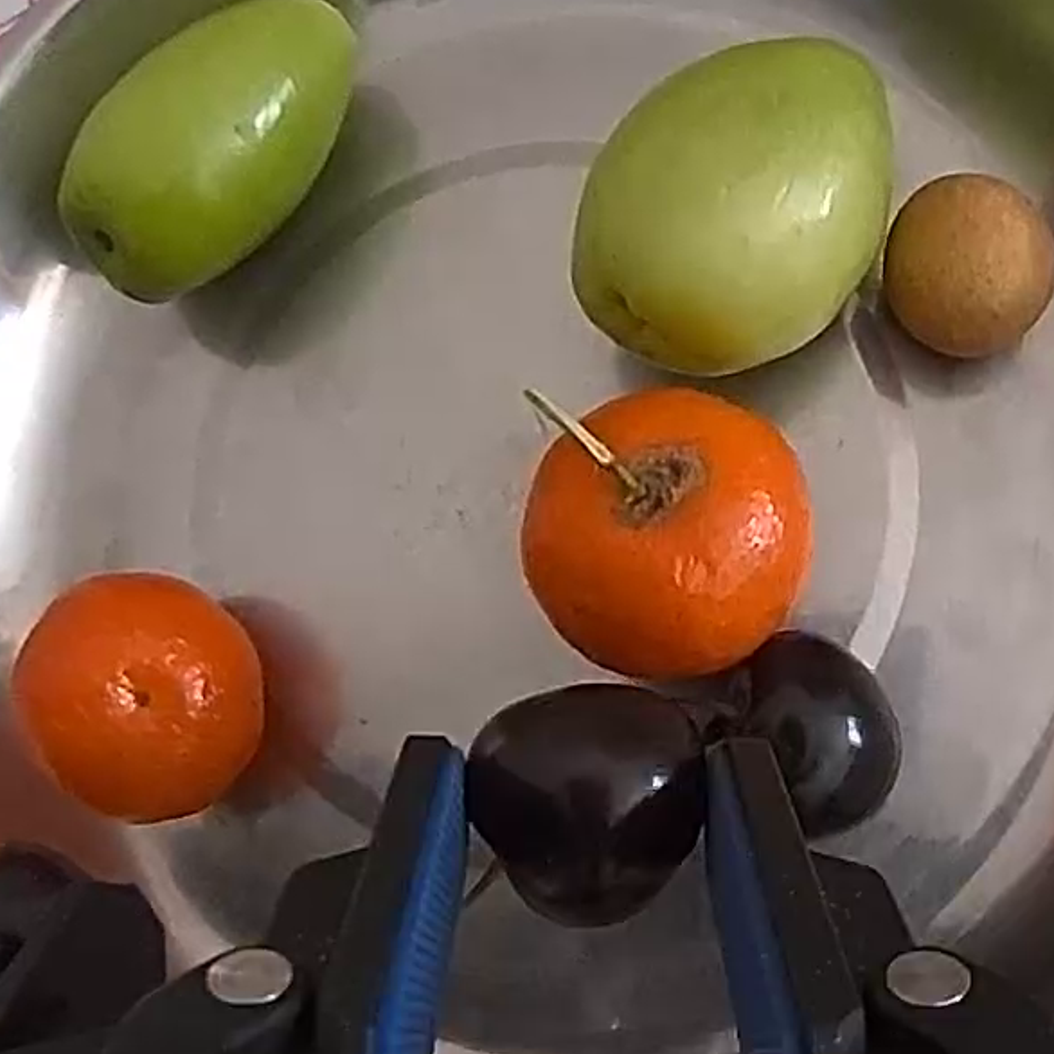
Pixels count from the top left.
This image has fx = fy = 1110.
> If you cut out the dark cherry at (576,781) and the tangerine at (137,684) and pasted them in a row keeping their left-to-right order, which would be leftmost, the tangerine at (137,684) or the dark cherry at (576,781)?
The tangerine.
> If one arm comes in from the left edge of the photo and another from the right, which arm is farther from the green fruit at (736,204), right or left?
Left.
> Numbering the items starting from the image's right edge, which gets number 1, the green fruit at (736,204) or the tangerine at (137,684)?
The green fruit.
